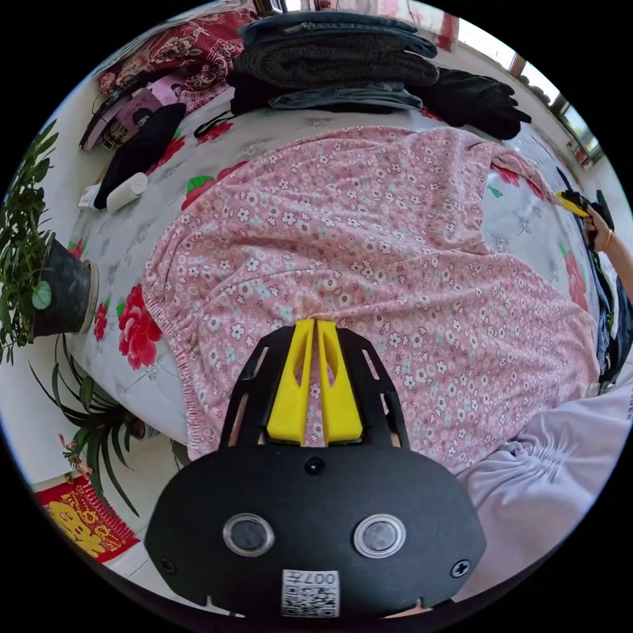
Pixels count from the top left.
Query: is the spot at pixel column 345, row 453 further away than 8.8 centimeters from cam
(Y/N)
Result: N.
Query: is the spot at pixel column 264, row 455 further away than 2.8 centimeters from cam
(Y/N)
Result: Y.
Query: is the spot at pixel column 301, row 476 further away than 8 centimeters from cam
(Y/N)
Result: N.
